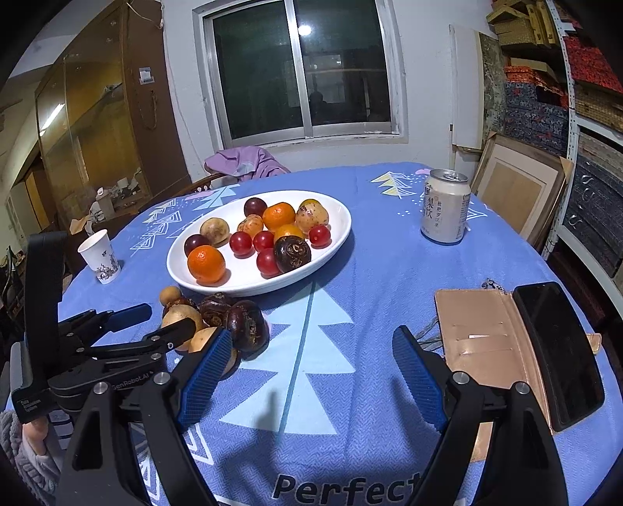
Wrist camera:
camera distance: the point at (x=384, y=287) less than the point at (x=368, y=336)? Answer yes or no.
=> no
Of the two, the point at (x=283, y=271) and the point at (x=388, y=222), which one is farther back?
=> point at (x=388, y=222)
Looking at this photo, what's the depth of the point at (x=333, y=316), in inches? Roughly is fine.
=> 9
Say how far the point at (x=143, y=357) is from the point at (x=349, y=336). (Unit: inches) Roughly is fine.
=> 6
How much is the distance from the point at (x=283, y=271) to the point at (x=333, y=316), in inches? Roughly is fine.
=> 3
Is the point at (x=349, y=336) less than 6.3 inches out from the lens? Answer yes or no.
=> no
